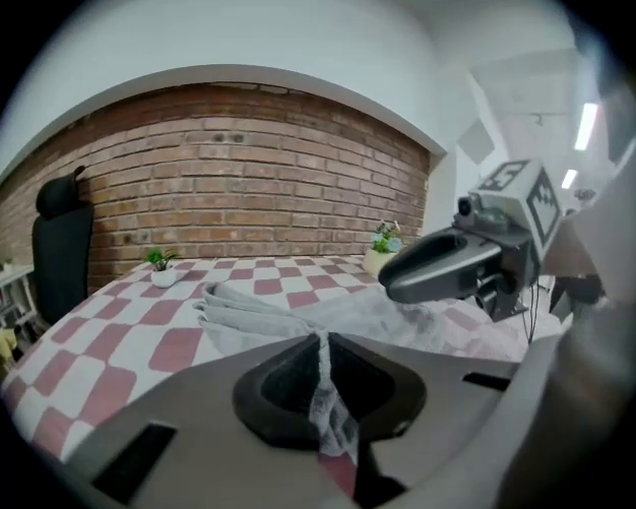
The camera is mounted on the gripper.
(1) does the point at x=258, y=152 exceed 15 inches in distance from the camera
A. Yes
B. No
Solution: A.
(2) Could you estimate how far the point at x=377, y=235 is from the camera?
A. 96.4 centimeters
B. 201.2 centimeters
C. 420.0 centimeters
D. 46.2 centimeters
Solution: D.
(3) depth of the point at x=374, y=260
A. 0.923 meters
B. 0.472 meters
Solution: B.
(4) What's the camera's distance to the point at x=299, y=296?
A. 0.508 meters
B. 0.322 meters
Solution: B.
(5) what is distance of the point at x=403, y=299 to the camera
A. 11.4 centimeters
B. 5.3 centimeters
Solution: A.
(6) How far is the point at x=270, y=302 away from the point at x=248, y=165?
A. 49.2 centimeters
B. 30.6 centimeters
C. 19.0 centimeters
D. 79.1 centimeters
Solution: A.
